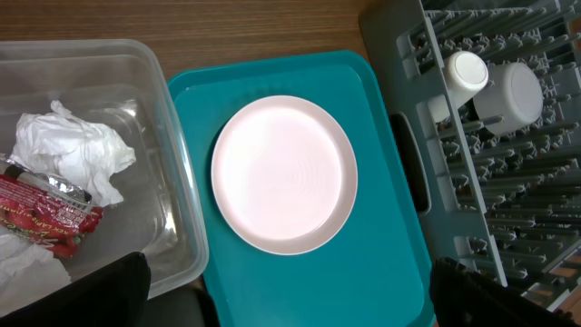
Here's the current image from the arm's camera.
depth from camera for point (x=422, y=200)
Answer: Around 43.1 centimeters
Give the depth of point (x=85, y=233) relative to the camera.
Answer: Around 24.8 centimeters
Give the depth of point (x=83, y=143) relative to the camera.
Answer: Around 24.9 centimeters
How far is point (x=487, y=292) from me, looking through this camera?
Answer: Around 7.0 centimeters
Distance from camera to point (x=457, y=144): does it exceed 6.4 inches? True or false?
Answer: True
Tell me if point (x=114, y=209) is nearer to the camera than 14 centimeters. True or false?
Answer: False
